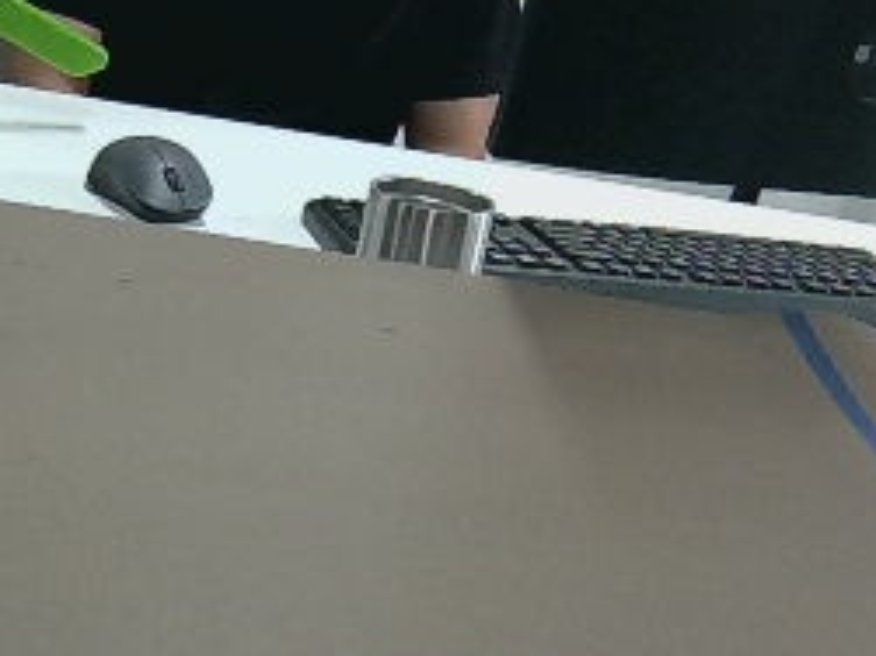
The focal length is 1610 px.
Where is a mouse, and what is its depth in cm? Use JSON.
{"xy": [151, 179], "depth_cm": 105.1}
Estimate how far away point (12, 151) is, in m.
1.148
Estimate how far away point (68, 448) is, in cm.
46.1
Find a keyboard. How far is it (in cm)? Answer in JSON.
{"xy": [615, 259], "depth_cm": 106.1}
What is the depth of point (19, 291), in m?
0.575
